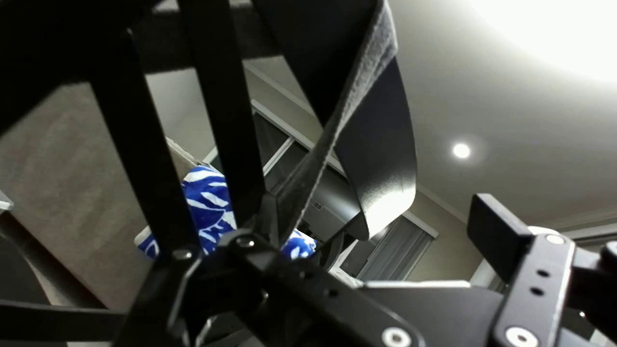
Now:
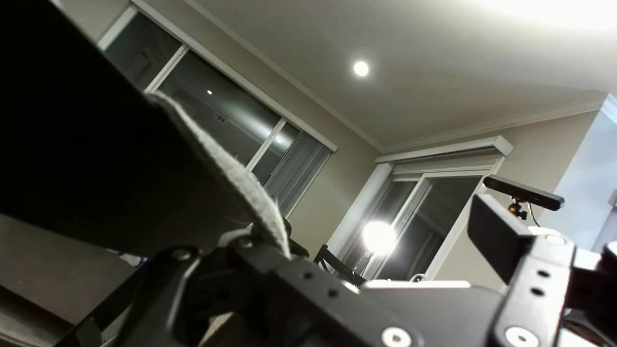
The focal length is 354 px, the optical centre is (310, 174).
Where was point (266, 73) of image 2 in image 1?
hidden
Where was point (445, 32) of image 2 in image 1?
[554, 108]
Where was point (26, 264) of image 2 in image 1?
hidden
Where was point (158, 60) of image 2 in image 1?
[267, 153]
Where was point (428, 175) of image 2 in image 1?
hidden
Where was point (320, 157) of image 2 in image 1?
[419, 244]
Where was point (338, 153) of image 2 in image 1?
[440, 240]
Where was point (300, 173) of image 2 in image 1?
[397, 260]
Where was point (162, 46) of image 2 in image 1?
[271, 141]
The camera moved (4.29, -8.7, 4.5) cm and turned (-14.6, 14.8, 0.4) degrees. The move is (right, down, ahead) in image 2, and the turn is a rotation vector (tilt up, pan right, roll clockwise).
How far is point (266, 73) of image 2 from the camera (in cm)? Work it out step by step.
Same point in image 1: hidden, so can't triangulate
Estimated depth ≈ 464.3 cm
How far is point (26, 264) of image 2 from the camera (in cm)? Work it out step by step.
Same point in image 1: hidden, so can't triangulate
Estimated depth ≈ 126.5 cm
